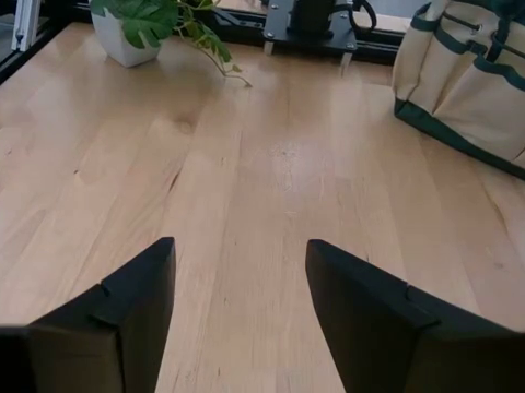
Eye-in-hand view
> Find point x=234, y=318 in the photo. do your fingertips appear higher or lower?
In the photo, the fingertips appear higher than point x=234, y=318.
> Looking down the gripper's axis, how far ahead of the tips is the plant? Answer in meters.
Looks like 0.287 meters.
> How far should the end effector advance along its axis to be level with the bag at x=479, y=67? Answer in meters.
0.232 meters more.
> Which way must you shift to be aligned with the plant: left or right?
For the plant, it's left.
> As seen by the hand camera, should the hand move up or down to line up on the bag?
Up, in the camera frame.
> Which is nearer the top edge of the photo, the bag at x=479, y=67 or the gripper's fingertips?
The bag at x=479, y=67 is nearer the top of the photo than the gripper's fingertips.
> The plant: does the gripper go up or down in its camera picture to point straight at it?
Head up to aim at the plant.
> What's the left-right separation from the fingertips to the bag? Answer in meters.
Looks like 0.223 meters right.
